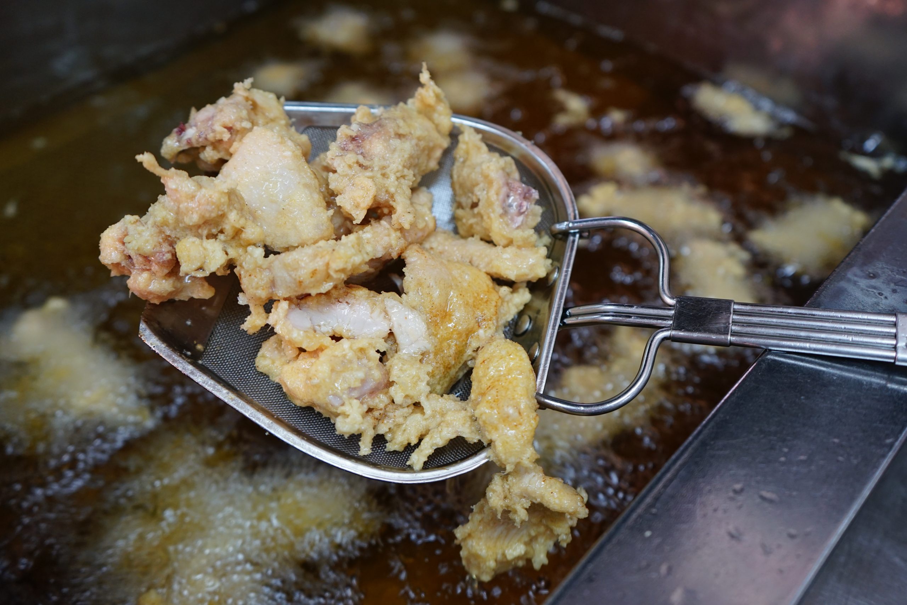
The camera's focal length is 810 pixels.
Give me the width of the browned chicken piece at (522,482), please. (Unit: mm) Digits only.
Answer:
41
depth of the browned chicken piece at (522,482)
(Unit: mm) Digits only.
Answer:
368
